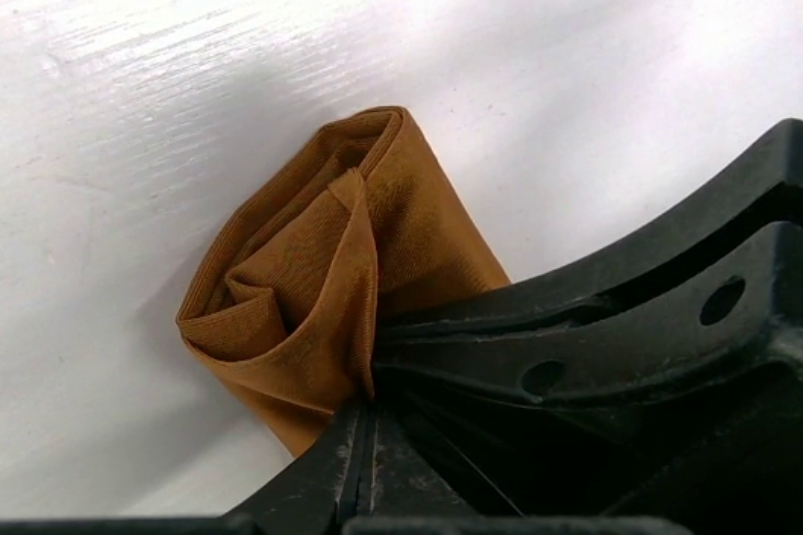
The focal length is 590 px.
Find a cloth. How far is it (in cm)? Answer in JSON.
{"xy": [361, 237], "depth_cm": 13.7}
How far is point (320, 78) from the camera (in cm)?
15.0
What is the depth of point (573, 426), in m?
0.108
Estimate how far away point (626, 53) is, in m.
0.207
